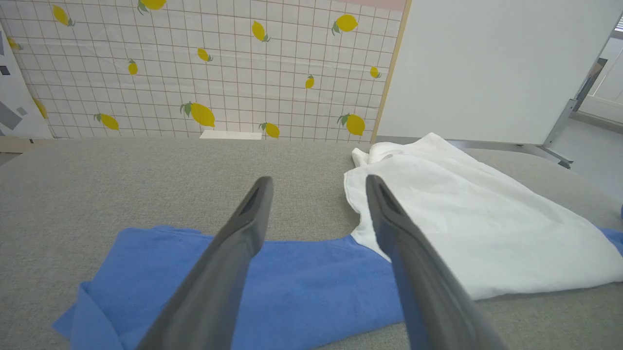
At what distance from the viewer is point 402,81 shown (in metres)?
1.043

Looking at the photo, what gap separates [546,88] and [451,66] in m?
0.578

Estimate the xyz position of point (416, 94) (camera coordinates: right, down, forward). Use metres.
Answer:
(0.481, -0.328, 1.085)

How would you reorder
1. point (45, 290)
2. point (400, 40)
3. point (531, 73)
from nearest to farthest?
point (45, 290)
point (400, 40)
point (531, 73)

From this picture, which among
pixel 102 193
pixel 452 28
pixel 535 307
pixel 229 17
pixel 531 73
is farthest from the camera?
pixel 531 73

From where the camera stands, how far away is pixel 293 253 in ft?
0.757

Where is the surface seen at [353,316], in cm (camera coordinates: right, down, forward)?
(3.5, 12.1, 19.0)

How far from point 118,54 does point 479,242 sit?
1061 millimetres

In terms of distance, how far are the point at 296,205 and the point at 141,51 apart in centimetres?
83.3

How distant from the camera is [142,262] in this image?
20.3cm

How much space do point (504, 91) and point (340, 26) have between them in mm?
905

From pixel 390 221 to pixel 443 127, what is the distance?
1.304 metres

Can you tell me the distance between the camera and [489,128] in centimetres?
123.6

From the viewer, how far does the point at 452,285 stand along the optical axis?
0.062 meters

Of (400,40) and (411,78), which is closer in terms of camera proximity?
(400,40)

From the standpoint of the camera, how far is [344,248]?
24.0 centimetres

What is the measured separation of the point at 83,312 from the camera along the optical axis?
0.165 metres

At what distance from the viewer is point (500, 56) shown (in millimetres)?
1030

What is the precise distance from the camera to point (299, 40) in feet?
2.618

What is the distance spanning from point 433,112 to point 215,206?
3.800ft

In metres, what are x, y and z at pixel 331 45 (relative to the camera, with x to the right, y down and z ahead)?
(0.071, -0.413, 0.818)

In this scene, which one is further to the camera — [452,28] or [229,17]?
[452,28]

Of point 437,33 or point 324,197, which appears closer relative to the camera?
point 324,197
